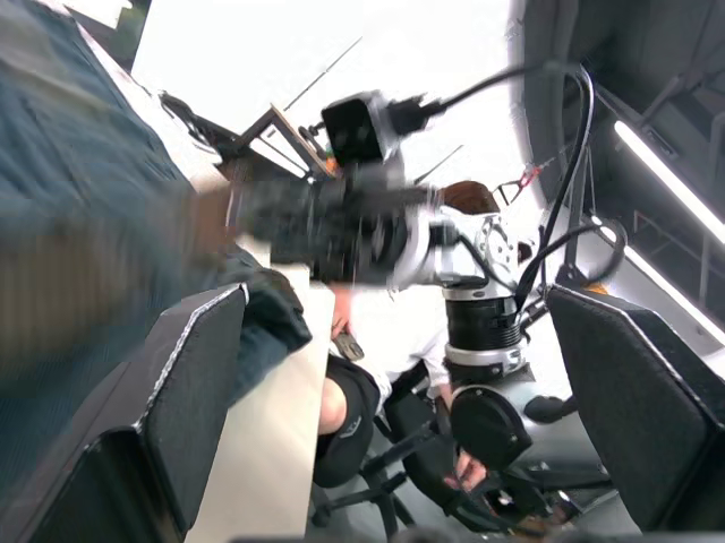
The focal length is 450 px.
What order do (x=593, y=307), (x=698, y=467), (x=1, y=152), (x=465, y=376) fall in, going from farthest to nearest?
(x=465, y=376), (x=1, y=152), (x=593, y=307), (x=698, y=467)

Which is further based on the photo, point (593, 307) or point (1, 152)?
point (1, 152)

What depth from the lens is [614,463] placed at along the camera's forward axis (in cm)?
7.8

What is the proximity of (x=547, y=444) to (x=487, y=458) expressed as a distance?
0.150 feet

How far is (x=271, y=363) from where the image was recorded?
0.36 meters

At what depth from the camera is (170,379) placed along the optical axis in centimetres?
6.5

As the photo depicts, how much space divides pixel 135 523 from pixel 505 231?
0.33 meters

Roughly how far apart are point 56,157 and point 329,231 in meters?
0.23

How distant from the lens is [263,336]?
36.4 cm

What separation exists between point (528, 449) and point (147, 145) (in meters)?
0.48

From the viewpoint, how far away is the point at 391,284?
0.25 metres

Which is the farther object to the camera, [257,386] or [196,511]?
[257,386]

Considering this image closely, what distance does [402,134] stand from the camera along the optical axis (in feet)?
0.89

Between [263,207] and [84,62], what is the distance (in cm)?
43.8

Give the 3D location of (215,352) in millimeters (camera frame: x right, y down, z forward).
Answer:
(-28, 16, 86)

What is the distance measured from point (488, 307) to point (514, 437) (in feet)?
0.30

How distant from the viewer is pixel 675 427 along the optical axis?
64mm

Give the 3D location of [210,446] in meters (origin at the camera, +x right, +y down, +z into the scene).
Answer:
(-0.028, 0.032, 0.082)

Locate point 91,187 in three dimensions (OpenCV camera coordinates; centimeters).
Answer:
(-20.6, -6.4, 33.3)

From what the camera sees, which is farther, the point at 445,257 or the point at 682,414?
the point at 445,257

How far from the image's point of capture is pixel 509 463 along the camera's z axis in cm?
30.7

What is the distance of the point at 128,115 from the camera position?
0.50 m

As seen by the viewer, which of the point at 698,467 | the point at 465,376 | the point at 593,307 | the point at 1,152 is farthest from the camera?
the point at 465,376
